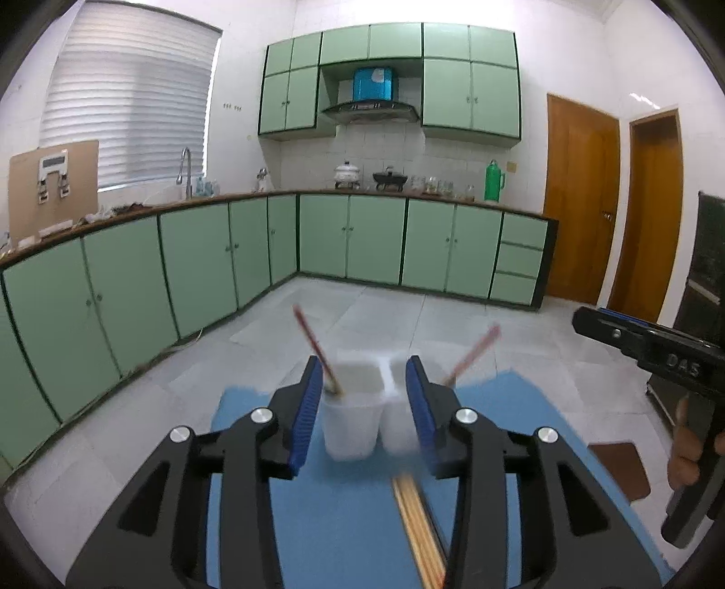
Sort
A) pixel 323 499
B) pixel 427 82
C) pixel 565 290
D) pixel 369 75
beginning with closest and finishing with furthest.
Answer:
pixel 323 499 → pixel 427 82 → pixel 369 75 → pixel 565 290

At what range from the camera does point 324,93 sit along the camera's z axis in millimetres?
2050

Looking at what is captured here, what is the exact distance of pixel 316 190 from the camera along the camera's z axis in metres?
2.224

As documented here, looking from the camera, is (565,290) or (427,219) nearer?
(427,219)

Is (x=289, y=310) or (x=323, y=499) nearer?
(x=323, y=499)

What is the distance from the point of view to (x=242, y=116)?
1.968 meters

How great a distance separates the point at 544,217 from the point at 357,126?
189.7 cm

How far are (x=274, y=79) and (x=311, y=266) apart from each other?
193.1 cm

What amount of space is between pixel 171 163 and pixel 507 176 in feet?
9.097

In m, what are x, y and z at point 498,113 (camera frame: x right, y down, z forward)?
(1.021, -1.394, 1.605)

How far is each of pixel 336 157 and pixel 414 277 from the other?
1453 millimetres

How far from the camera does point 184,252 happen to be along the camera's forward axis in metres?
1.230

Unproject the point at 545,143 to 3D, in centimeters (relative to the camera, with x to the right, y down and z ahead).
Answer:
(168.3, -143.0, 189.7)

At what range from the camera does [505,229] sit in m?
1.837

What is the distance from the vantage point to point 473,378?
1253 mm

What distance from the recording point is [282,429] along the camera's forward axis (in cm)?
7.6

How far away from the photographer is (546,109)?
175.4 centimetres

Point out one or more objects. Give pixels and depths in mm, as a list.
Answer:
- white two-cup holder (357,426): 280 mm
- blue mat (335,520): 230 mm
